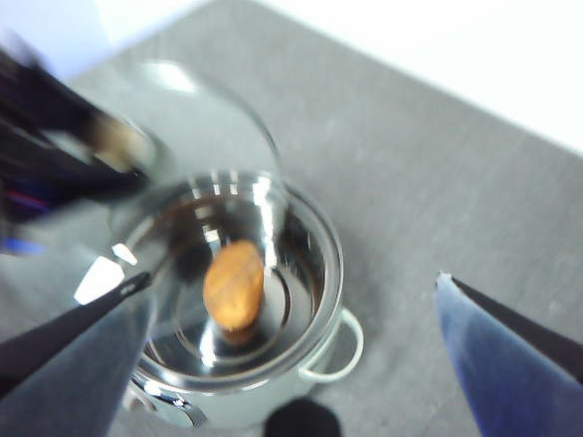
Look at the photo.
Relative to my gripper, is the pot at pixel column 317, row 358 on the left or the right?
right

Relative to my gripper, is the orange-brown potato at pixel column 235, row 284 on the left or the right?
left

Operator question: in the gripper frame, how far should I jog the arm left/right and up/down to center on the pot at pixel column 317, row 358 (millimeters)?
right 21mm, down 210mm

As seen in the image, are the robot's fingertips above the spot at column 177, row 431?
yes

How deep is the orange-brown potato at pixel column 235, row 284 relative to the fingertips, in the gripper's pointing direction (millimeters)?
284mm

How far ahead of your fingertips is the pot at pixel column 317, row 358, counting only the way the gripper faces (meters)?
0.209m

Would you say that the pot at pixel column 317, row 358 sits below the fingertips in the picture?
yes

